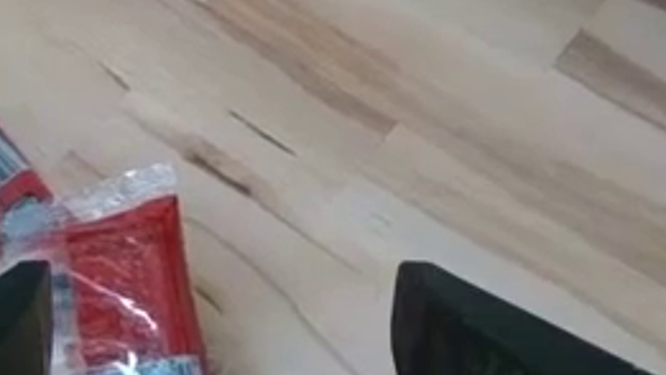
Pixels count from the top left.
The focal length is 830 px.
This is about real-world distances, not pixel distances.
Measured point to point, the spot at (131,144) and the spot at (162,29) are five centimetres apart.
Relative to the camera, the spot at (131,144) sits at a depth of twenty-nine centimetres.
The extra depth of the spot at (164,225) over the spot at (600,373) is fourteen centimetres.
